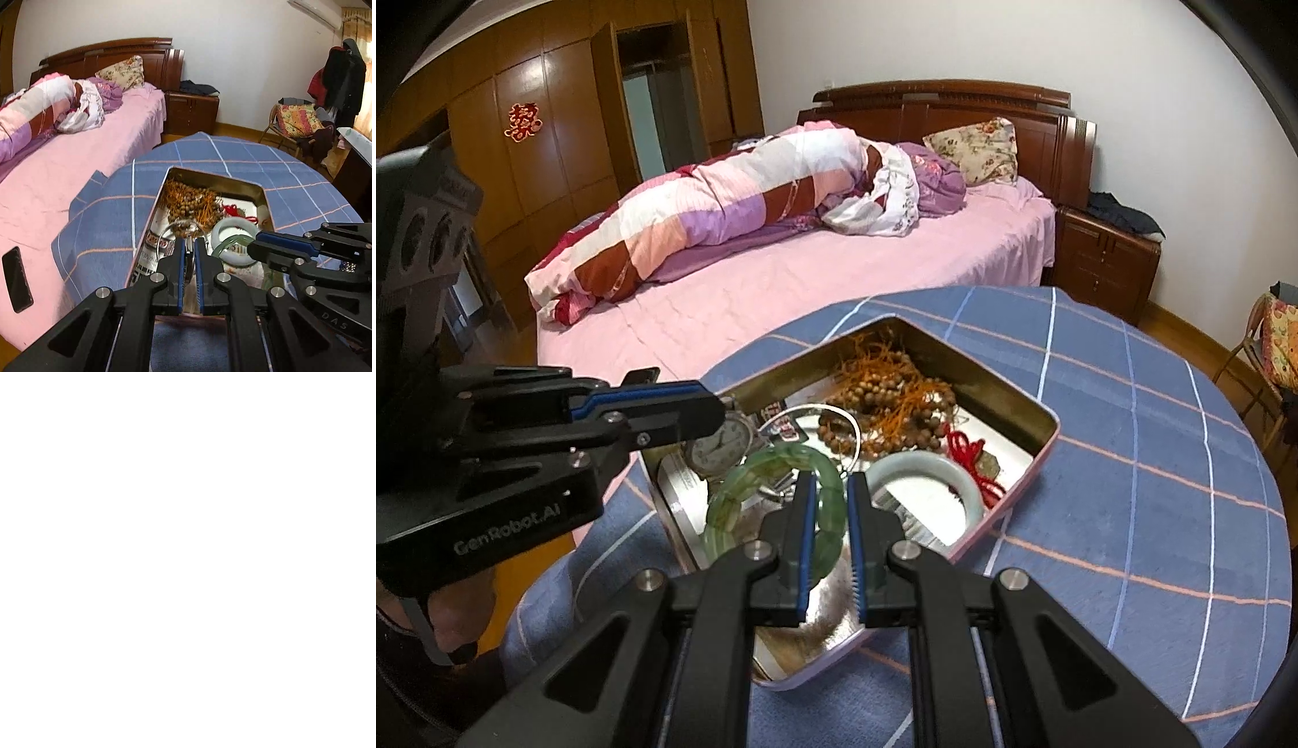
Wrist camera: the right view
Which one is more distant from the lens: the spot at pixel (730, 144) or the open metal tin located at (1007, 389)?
The spot at pixel (730, 144)

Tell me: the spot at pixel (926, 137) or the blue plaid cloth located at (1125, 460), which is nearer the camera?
The blue plaid cloth located at (1125, 460)

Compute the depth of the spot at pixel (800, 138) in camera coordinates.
79.9 centimetres

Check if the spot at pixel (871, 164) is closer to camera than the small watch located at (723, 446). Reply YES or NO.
NO

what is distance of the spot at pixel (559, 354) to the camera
65.7 centimetres

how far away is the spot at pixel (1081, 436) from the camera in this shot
20.5 centimetres

